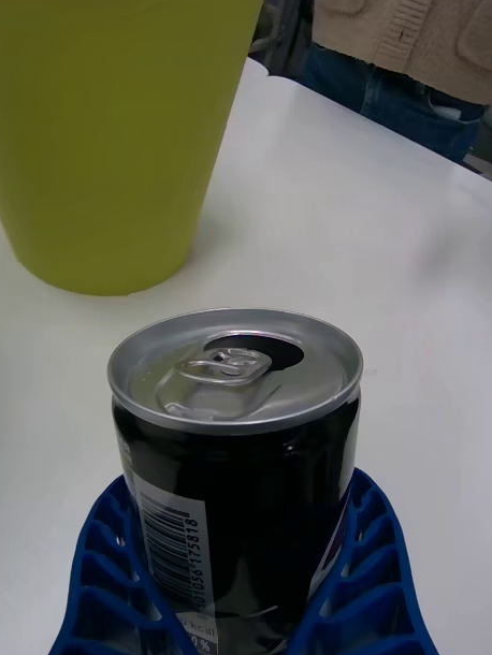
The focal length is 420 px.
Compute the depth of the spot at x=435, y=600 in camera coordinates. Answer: about 0.25 m
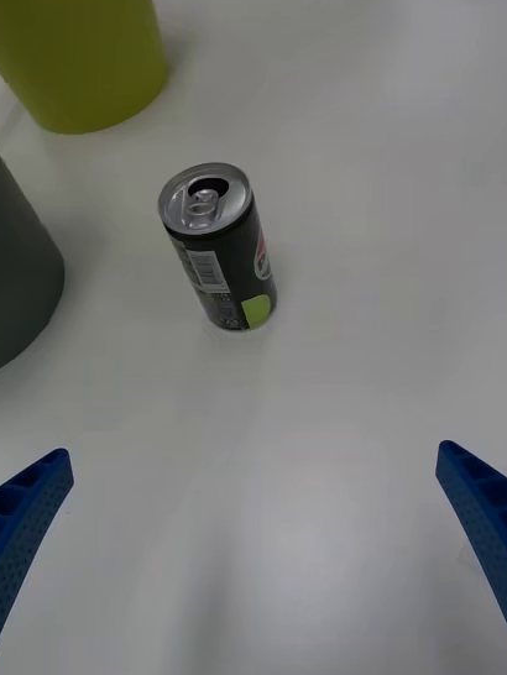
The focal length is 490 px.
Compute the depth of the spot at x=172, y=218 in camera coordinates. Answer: about 0.26 m
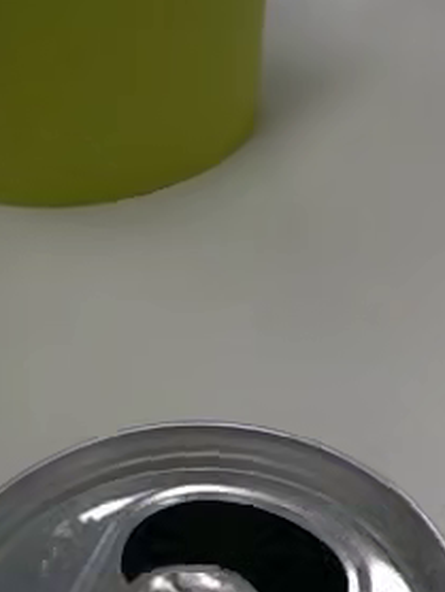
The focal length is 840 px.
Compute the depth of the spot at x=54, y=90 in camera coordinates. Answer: about 0.31 m
